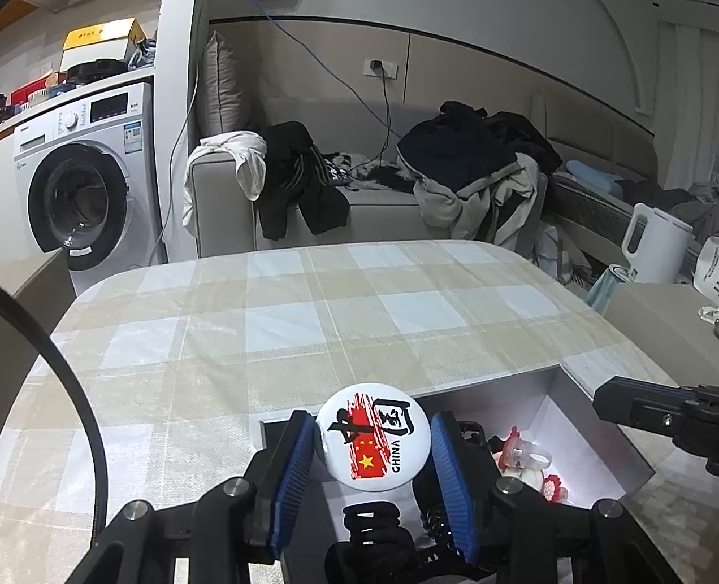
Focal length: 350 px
Of the pair pixel <598, 233> and pixel <273, 405>, the one farther out is pixel <598, 233>.
From the lens, pixel <74, 318> is about 32 centimeters away.
Of pixel <356, 273> and pixel <571, 271>, the shallower in depth is pixel <356, 273>.
The nearer to the camera, of pixel <280, 274> and pixel <312, 113>, is pixel <280, 274>.
